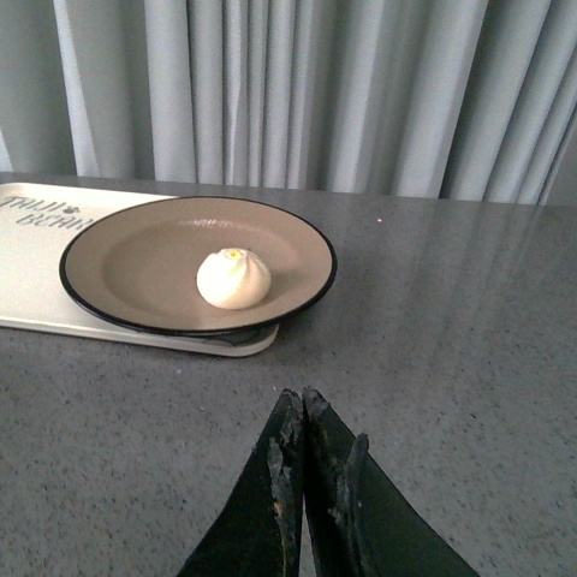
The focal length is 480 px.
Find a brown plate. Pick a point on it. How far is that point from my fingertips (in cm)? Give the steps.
Where the fingertips would meet: at (288, 402), depth ≈ 10.0 cm
Brown plate: at (131, 267), depth ≈ 41.7 cm
Forward = object depth − fingertip depth = 41.7 − 10.0 = 31.7 cm
Right of the fingertips ≈ -11.2 cm
Down from the fingertips ≈ -4.6 cm
Straight-line distance = √(forward² + right² + down²) = √(31.7² + (-11.2)² + (-4.6)²) = 33.9 cm
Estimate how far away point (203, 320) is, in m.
0.347
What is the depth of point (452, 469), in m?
0.287
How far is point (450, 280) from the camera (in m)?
0.479
